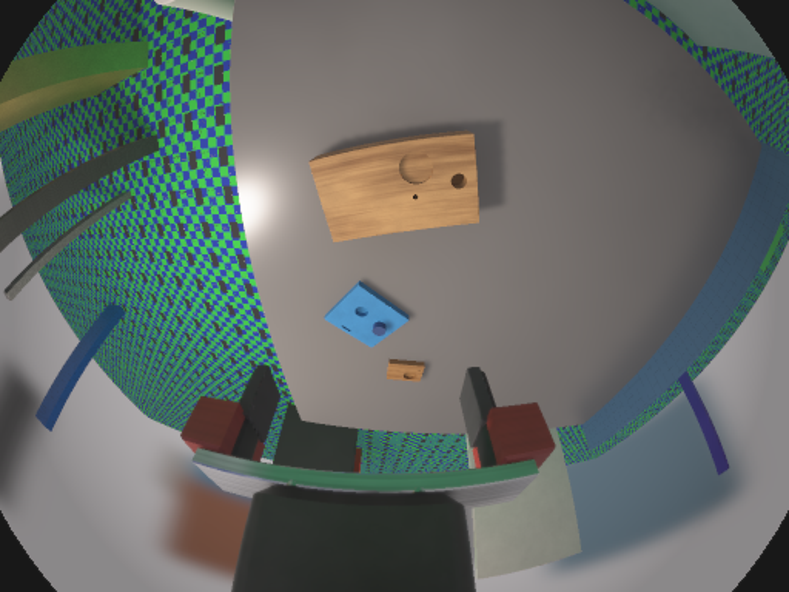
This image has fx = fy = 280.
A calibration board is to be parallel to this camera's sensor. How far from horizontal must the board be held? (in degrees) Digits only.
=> 39
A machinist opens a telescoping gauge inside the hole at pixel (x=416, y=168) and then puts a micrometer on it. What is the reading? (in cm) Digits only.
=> 4.0
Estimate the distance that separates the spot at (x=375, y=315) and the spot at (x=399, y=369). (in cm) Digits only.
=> 16.3
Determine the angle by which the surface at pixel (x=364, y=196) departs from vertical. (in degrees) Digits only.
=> 90
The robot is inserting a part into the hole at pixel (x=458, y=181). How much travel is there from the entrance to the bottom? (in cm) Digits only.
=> 2.0
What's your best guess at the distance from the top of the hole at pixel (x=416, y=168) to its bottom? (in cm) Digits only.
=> 0.5
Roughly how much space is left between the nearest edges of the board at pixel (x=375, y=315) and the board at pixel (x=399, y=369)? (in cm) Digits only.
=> 5.9
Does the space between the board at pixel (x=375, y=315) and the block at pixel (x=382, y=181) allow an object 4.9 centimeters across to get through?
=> Yes.
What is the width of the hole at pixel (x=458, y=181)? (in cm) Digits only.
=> 1.9
